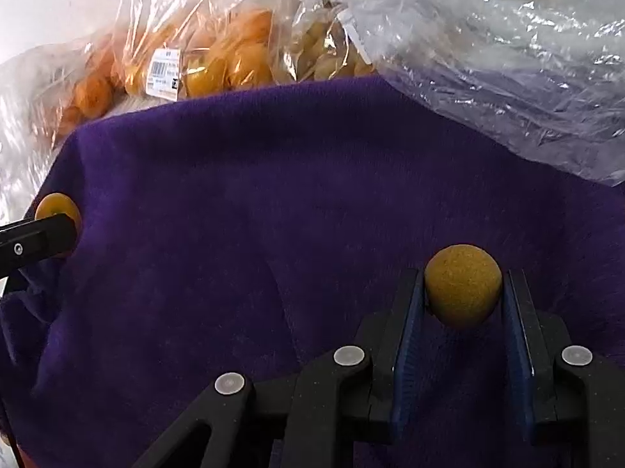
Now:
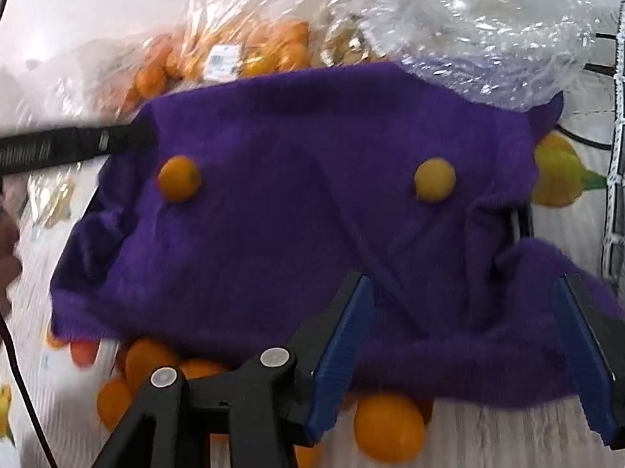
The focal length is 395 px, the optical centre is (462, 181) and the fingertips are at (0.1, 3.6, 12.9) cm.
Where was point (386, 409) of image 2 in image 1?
out of view
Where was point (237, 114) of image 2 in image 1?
[171, 155]
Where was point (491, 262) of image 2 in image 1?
out of view
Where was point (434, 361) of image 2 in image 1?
out of view
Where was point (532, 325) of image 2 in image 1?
out of view
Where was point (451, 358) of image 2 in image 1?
out of view
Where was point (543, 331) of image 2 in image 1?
out of view
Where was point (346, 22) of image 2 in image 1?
[316, 11]
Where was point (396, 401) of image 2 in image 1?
out of view
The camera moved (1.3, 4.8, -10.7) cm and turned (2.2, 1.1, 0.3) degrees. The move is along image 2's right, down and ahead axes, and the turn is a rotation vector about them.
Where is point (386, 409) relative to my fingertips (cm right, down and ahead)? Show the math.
In image 1: out of view, so can't triangulate
Depth ≈ 14.3 cm
Right of the camera ≈ -3.2 cm
Down from the camera ≈ 9.5 cm
From the fingertips = (right, down, depth) - fingertips = (-3.2, 9.5, 14.3) - (0.1, 3.6, 12.9) = (-3.3, 5.9, 1.4) cm
Between the fingers? no
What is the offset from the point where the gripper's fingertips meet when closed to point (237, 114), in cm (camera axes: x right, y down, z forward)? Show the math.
In image 1: (171, 155)
Lens distortion: too large to triangulate
Depth ≈ 28.7 cm
Right of the camera ≈ -18.7 cm
Down from the camera ≈ -5.5 cm
From the fingertips = (right, down, depth) - fingertips = (-18.7, -5.5, 28.7) - (0.1, 3.6, 12.9) = (-18.8, -9.1, 15.8) cm
Between the fingers? no
